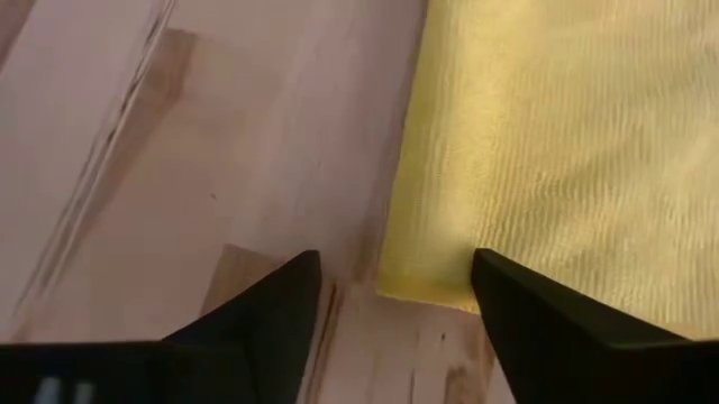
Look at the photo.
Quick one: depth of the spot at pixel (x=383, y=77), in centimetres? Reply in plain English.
Seen from the camera, the spot at pixel (x=383, y=77) lies at a depth of 11.9 cm.
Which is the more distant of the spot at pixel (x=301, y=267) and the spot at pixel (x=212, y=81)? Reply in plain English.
As for the spot at pixel (x=301, y=267) and the spot at pixel (x=212, y=81), the farther away is the spot at pixel (x=212, y=81).
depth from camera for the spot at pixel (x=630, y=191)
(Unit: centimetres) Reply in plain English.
Measured from the camera, the spot at pixel (x=630, y=191) is 11.7 cm away.
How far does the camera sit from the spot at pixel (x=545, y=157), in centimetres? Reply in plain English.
From the lens, the spot at pixel (x=545, y=157) is about 11.7 cm away.
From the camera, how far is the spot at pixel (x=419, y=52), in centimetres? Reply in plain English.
The spot at pixel (x=419, y=52) has a depth from the camera of 12.0 cm.
